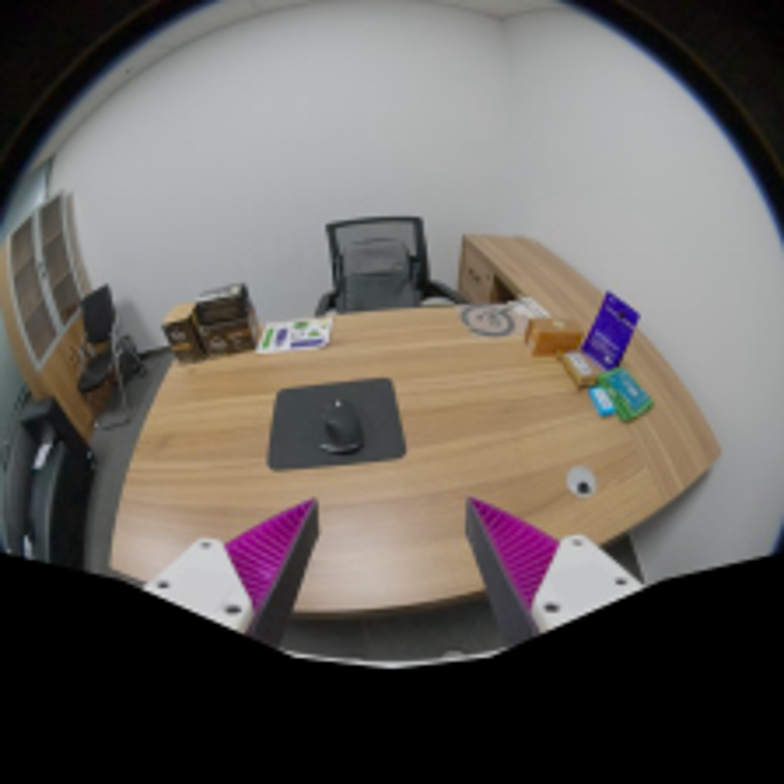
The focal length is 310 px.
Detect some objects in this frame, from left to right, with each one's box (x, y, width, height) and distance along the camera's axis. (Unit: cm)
1. brown cardboard box: [161, 301, 45, 63]; 64.6 cm
2. dark brown box: [196, 284, 56, 42]; 65.6 cm
3. dark brown box: [200, 304, 59, 53]; 70.4 cm
4. black mouse pad: [270, 378, 136, 91]; 57.2 cm
5. black mesh office chair: [315, 217, 151, 98]; 113.9 cm
6. black computer mouse: [322, 399, 42, 56]; 54.0 cm
7. wooden cabinet: [458, 238, 60, 66]; 137.4 cm
8. white printed paper: [514, 298, 36, 20]; 89.5 cm
9. brown cardboard box: [525, 318, 59, 39]; 69.5 cm
10. purple box: [581, 290, 59, 81]; 65.7 cm
11. small light blue packet: [588, 388, 28, 28]; 58.6 cm
12. green packet: [598, 368, 56, 52]; 58.5 cm

